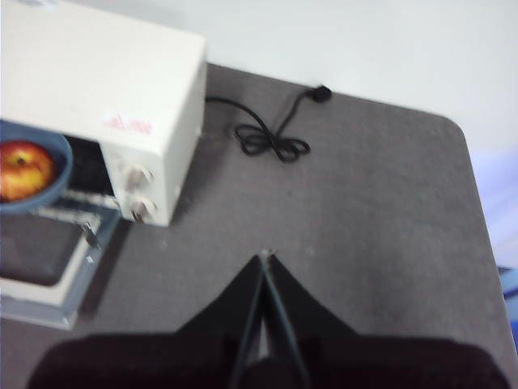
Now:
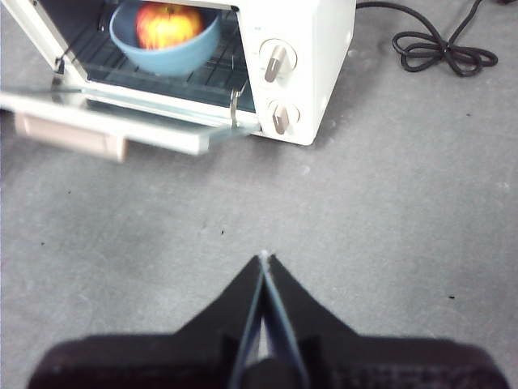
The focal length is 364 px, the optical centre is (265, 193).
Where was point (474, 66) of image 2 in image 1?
[293, 154]
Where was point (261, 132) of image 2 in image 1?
[122, 214]
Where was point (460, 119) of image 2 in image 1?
[283, 198]
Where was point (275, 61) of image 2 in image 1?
[133, 179]
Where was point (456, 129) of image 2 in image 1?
[280, 206]
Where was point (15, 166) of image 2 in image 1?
out of view
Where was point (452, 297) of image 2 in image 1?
hidden
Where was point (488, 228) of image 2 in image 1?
hidden
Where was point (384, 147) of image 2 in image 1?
[228, 221]
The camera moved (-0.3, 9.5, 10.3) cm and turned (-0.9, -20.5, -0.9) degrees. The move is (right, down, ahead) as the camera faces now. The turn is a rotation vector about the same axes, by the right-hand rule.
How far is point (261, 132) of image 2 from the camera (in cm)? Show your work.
Same point in image 1: (122, 214)
Lens distortion: small
With the camera's turn undone = (122, 214) rotated by (0.9, 20.5, 0.9) degrees = (259, 206)
Parallax in y = 206 - 132 = 74 px
Pixels from centre = 206 - 193 = 13 px
Depth = (focal length · move down - pixels from centre · move ahead) / parallax = (364 · 9.5 - 13 · 10.3) / 74 = (3458 - 133.9) / 74 = 3324.1 / 74 = 44.9 cm
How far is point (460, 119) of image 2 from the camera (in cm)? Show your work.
Same point in image 1: (283, 198)
Lens distortion: small
With the camera's turn undone = (283, 198) rotated by (0.9, 20.5, 0.9) degrees = (422, 194)
Parallax in y = 194 - 119 = 75 px
Pixels from centre = 194 - 193 = 1 px
Depth = (focal length · move down - pixels from centre · move ahead) / parallax = (364 · 9.5 - 1 · 10.3) / 75 = (3458 - 10.3) / 75 = 3447.7 / 75 = 46.0 cm
